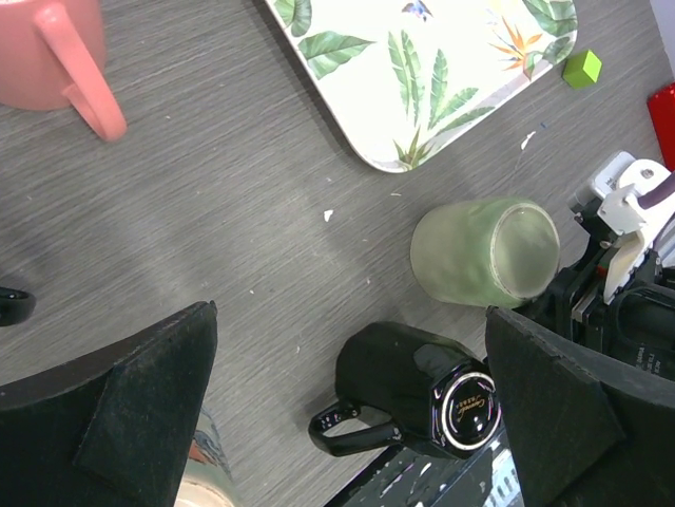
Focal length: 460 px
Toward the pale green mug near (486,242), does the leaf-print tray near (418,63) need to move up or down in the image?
Down
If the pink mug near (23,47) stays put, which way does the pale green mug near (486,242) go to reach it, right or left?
Left
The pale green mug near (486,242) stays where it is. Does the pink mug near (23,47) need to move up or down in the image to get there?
Down
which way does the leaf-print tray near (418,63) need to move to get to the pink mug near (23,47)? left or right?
Left
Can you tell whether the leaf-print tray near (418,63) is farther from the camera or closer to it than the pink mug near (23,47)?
Farther
